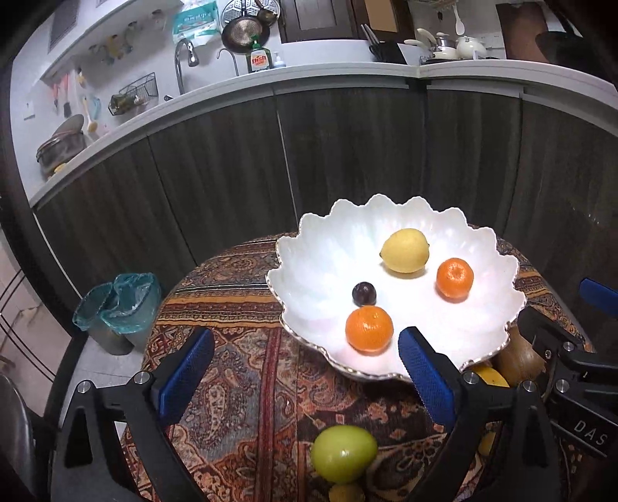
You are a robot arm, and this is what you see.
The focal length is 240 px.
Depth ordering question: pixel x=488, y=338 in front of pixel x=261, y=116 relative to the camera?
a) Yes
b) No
a) Yes
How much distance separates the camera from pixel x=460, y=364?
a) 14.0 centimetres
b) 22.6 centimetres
a) 14.0 centimetres
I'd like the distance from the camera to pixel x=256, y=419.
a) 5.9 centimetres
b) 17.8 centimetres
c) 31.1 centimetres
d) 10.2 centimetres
b) 17.8 centimetres
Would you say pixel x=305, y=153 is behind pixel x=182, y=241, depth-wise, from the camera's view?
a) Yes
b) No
b) No
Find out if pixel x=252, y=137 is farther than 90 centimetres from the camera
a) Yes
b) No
b) No
